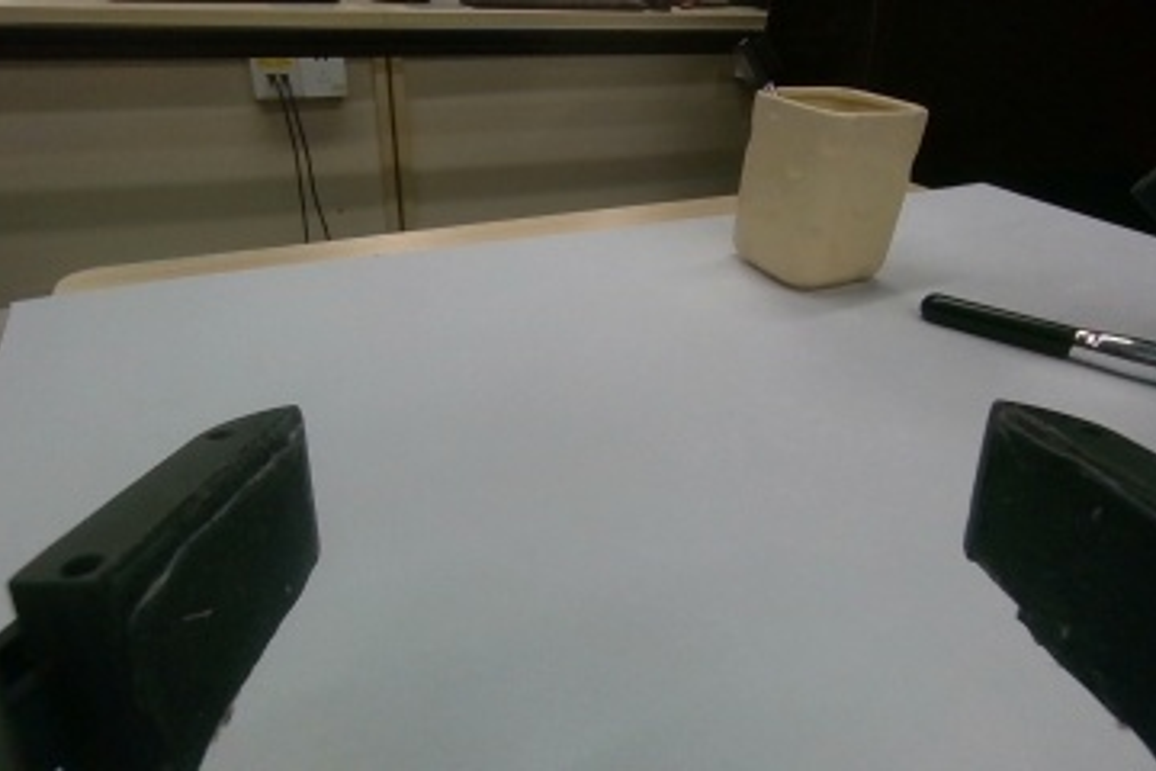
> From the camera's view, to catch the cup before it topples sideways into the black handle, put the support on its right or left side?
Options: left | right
right
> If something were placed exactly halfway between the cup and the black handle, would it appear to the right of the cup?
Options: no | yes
yes
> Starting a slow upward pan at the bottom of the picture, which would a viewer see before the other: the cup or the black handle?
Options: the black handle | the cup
the black handle
